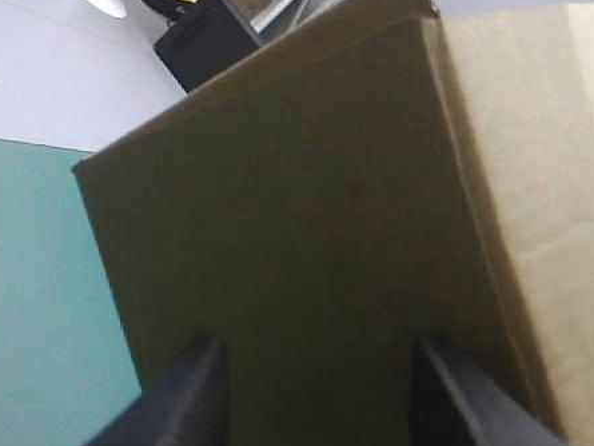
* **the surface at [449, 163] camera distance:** 112 mm
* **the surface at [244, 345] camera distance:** 148 mm
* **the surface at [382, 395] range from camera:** 128 mm
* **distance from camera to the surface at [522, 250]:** 113 mm
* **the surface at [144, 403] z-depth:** 92 mm
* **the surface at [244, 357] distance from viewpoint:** 149 mm
